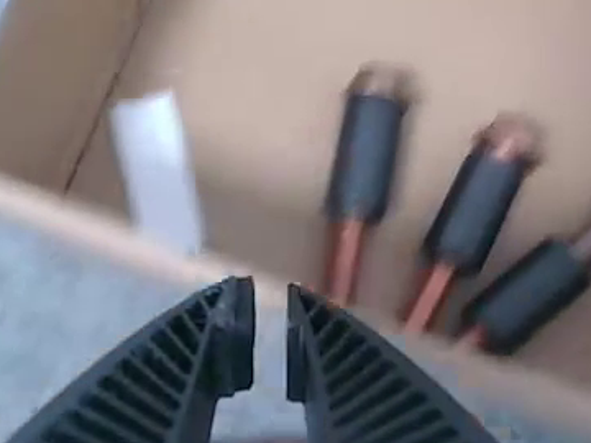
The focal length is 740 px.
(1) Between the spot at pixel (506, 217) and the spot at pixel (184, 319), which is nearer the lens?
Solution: the spot at pixel (184, 319)
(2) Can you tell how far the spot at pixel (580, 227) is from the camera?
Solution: approximately 22.6cm
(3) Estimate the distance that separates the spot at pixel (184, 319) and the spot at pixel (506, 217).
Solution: approximately 13.8cm
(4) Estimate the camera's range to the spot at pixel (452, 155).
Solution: approximately 23.1cm
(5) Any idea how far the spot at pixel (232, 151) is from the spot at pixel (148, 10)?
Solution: approximately 5.4cm
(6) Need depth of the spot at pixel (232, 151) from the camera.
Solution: approximately 23.0cm
